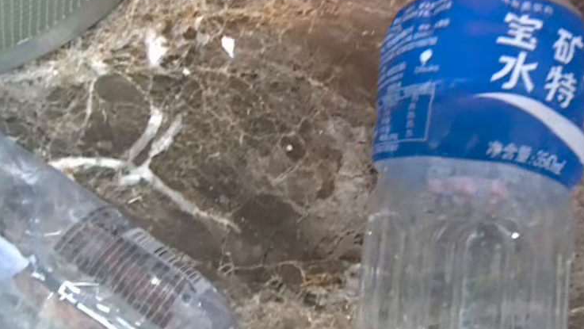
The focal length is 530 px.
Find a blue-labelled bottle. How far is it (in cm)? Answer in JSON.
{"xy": [466, 190], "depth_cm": 14.6}
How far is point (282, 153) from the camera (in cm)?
21.2
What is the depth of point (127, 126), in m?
0.219
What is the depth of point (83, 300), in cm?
15.7
